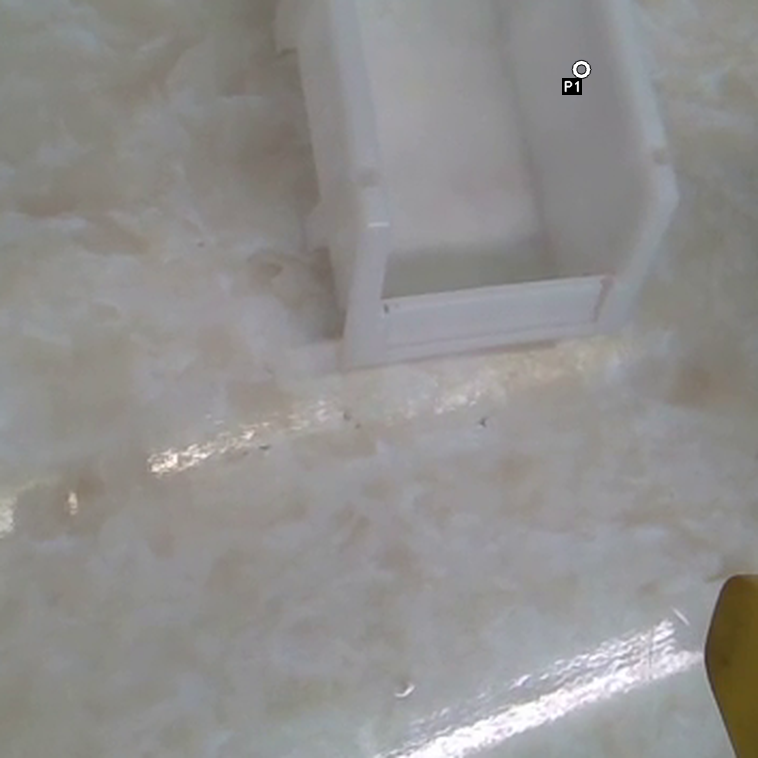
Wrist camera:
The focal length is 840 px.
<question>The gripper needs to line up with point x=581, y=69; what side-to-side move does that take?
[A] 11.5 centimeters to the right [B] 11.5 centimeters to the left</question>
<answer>A</answer>
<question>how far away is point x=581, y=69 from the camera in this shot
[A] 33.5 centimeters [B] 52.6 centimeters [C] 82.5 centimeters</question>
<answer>A</answer>
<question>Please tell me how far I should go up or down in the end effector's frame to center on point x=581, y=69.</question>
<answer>1.1 centimeters up.</answer>
